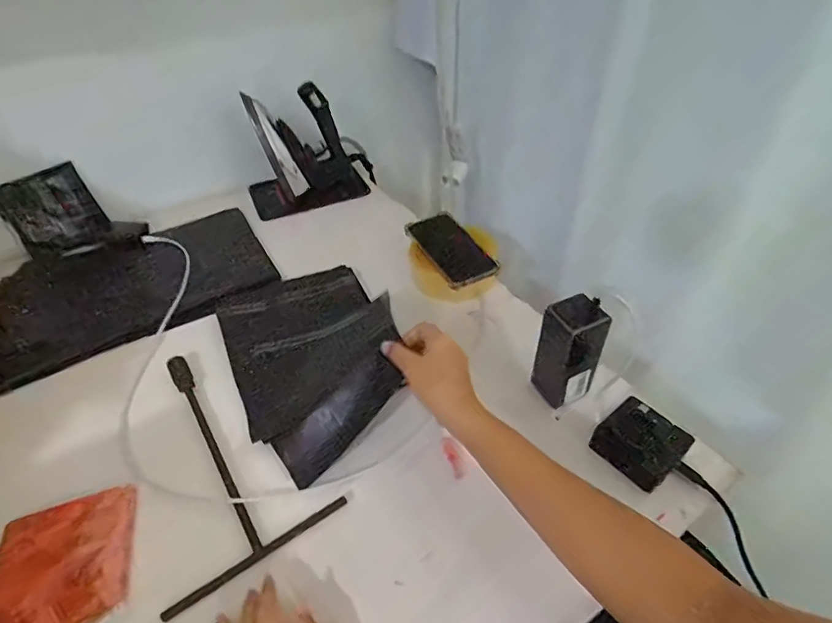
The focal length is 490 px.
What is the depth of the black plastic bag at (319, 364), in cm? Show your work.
Opposite edges: (253, 291), (308, 487)
Real size ≈ 26.0 cm
Size in pixels = √((308 − 253)² + (487 − 291)²) = 204 px
Distance = focal length × real size / size in pixels = 490 × 26.0 / 204 = 62.5 cm
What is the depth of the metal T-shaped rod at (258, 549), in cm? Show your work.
Opposite edges: (176, 355), (176, 616)
Real size ≈ 29.1 cm
Size in pixels = 616 − 355 = 261 px
Distance = focal length × real size / size in pixels = 490 × 29.1 / 261 = 54.6 cm
